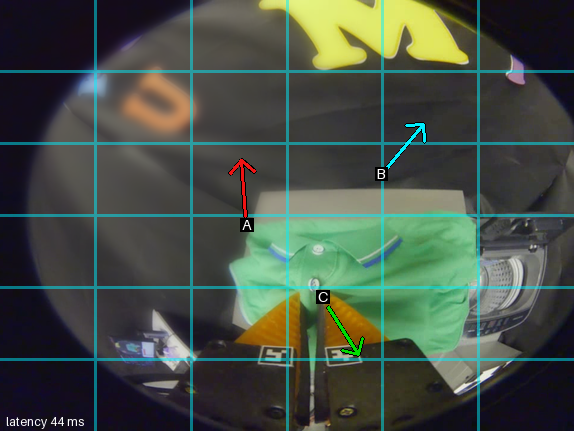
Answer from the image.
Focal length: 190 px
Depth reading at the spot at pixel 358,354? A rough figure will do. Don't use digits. Six centimetres.
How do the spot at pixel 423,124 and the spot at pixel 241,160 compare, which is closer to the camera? The spot at pixel 423,124.
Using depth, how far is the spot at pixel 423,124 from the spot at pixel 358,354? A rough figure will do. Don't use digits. Sixty-four centimetres.
